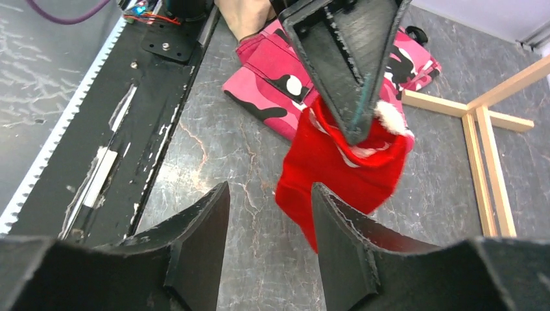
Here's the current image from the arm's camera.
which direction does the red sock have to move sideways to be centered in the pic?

left

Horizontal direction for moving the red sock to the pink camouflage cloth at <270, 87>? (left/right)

left

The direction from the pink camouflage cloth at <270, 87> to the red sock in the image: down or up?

down

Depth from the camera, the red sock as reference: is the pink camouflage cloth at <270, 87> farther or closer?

farther

